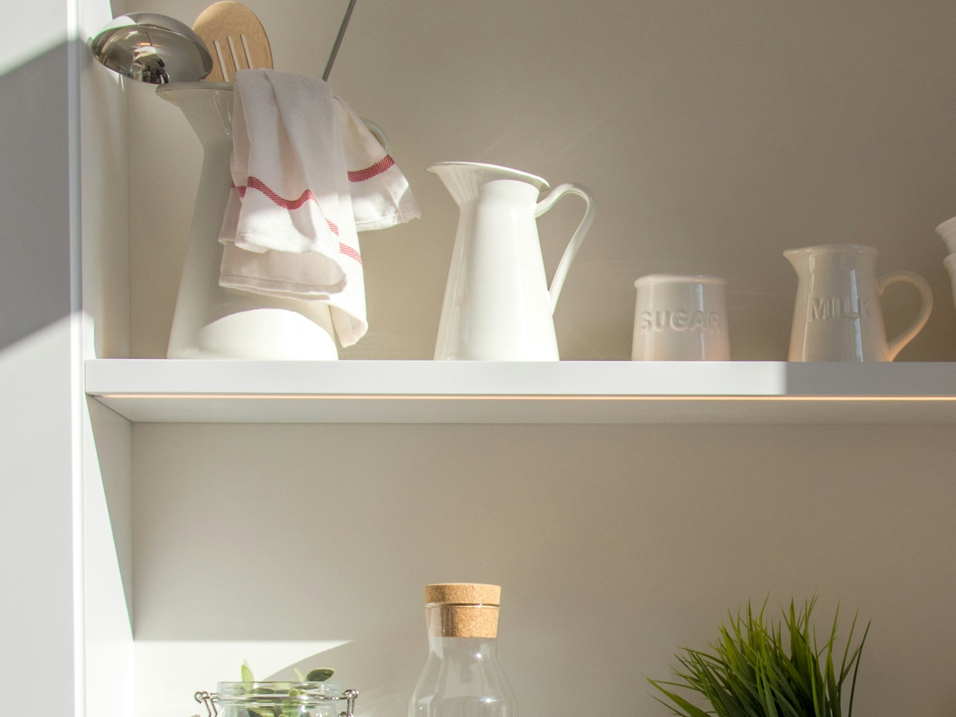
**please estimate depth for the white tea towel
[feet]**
The distance between the lens and the white tea towel is 5.8 feet.

